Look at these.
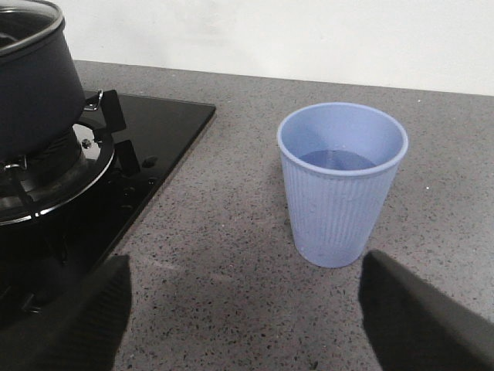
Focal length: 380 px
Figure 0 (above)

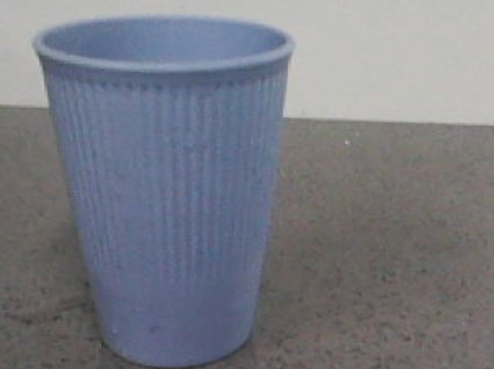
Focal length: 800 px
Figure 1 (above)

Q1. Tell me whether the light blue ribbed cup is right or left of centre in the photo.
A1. Left

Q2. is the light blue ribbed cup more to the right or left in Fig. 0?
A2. Right

